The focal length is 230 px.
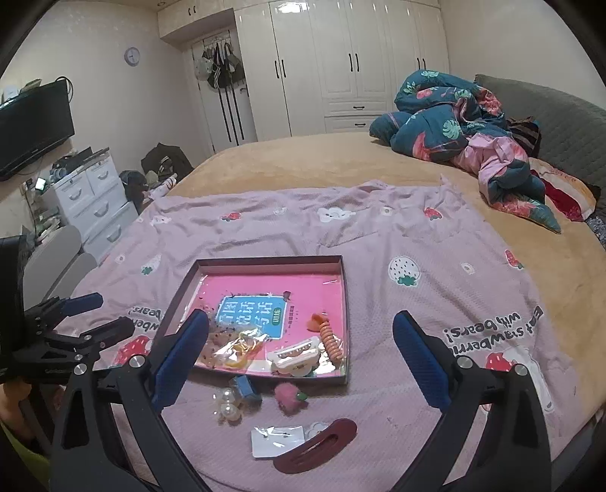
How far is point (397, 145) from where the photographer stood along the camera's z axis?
104.6cm

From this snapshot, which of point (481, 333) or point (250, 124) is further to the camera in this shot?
point (250, 124)

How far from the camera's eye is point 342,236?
0.508 meters

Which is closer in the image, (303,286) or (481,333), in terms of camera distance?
(481,333)

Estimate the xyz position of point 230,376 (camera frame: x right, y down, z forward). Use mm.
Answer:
(-101, 184, 287)

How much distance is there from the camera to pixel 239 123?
283.8 cm

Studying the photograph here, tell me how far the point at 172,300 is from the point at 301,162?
85.8cm

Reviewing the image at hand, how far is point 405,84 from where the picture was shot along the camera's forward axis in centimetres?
100.3

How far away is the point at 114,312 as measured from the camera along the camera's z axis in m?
0.395

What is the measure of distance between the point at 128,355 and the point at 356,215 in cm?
59.7

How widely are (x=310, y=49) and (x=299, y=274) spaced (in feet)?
8.363

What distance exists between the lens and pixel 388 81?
1936mm

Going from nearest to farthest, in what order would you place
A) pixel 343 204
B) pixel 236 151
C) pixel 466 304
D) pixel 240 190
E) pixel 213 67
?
pixel 466 304 → pixel 343 204 → pixel 240 190 → pixel 236 151 → pixel 213 67

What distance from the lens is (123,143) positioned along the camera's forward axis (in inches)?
60.91

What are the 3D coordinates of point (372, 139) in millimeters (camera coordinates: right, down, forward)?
(468, -720, 1352)

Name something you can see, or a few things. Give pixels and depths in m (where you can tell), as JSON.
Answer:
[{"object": "shallow box", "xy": [265, 262], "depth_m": 0.446}, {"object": "orange coil tie", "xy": [330, 337]}, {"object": "TV", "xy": [34, 125]}, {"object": "earring card", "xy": [277, 439], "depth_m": 0.207}, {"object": "pink pompom", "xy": [288, 396], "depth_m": 0.239}, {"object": "dark red hair clip", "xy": [318, 445], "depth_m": 0.193}]

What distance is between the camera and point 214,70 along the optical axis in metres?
2.293

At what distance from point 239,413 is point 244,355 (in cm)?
8.9
